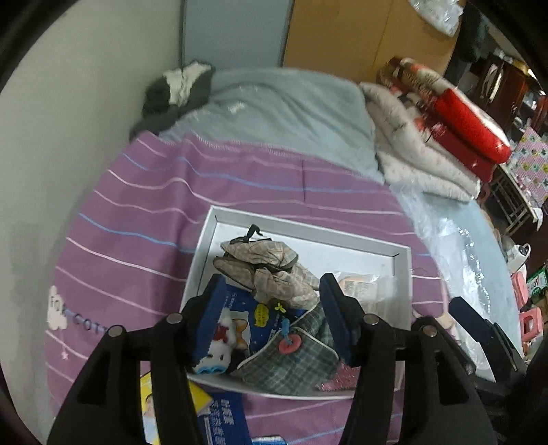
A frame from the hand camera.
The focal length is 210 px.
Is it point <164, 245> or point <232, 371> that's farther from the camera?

point <164, 245>

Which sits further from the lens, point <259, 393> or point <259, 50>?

point <259, 50>

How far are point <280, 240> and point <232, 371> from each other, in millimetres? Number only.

165

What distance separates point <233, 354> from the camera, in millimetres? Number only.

193

